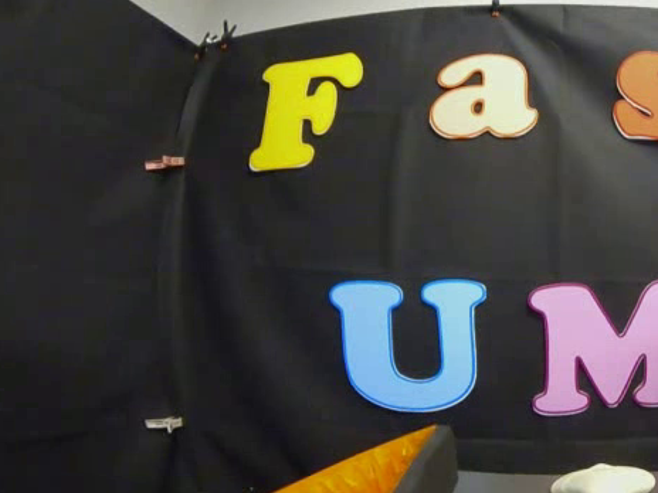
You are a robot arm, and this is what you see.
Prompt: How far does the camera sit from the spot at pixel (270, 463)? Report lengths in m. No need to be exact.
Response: 1.08

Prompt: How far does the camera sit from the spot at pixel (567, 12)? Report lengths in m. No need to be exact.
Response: 0.89

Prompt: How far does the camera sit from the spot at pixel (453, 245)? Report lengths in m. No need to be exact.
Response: 0.93

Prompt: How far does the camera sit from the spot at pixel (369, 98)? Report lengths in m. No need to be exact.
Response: 1.04

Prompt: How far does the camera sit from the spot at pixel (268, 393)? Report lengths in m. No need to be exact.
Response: 1.08

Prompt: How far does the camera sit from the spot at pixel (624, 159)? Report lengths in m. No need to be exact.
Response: 0.80

